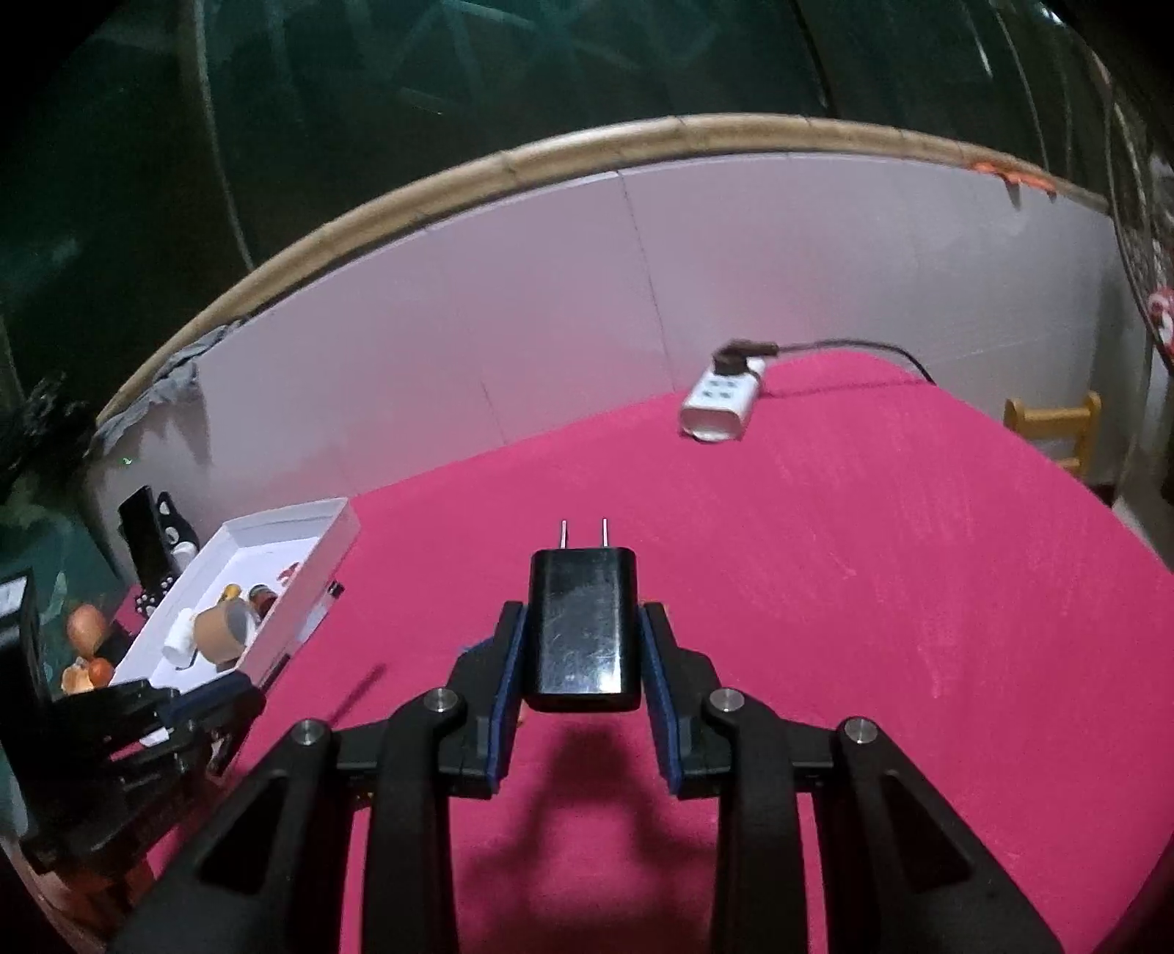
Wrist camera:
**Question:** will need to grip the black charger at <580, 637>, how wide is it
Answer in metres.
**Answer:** I'd put it at 0.027 m.

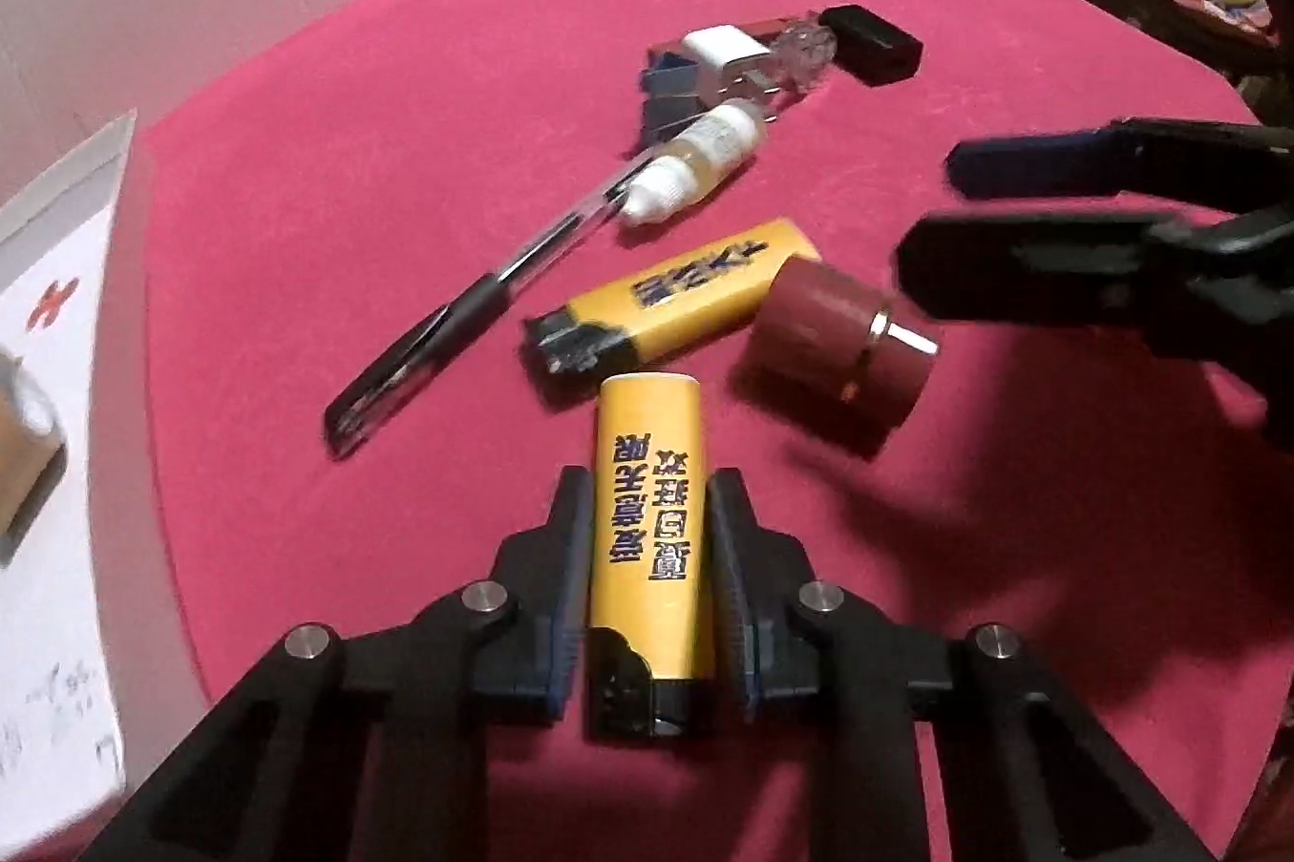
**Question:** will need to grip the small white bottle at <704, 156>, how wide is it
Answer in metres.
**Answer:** I'd put it at 0.019 m.

